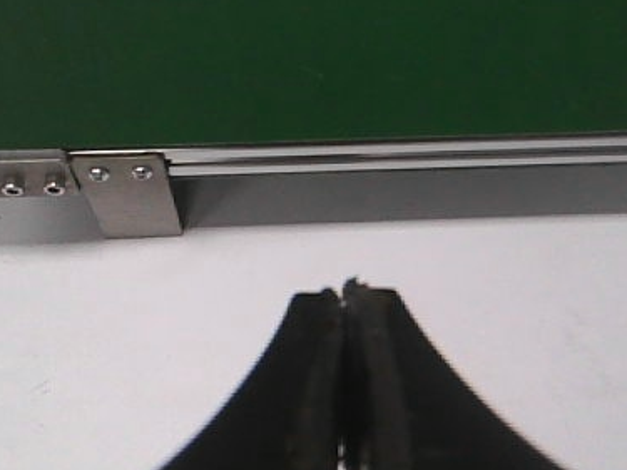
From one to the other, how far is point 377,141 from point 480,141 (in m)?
0.040

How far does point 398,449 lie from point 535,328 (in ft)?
0.972

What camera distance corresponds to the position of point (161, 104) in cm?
31.5

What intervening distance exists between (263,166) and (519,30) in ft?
0.397

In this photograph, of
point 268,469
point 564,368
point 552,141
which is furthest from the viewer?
point 564,368

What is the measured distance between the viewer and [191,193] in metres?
0.379

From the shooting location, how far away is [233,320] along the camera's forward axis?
13.97 inches

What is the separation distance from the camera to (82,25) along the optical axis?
1.086ft

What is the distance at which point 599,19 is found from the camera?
338 mm

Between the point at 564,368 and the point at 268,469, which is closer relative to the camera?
the point at 268,469

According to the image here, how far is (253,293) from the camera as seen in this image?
0.360m

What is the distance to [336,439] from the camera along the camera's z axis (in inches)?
3.55

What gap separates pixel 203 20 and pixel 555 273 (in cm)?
18.9

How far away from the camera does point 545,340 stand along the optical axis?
354 mm

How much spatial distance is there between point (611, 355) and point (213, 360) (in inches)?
6.56

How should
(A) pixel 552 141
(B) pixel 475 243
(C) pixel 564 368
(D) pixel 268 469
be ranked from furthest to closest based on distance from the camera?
1. (B) pixel 475 243
2. (C) pixel 564 368
3. (A) pixel 552 141
4. (D) pixel 268 469

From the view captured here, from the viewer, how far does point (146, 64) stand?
324 millimetres

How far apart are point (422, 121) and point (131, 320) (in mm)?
148

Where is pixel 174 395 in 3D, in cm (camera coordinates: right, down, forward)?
(-5.6, 6.4, 34.1)

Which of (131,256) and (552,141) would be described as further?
(131,256)

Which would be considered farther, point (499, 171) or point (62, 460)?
point (499, 171)

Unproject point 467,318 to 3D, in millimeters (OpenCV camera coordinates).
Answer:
(66, 36, 357)

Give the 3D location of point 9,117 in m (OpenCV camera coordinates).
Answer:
(-0.114, -0.044, 0.311)
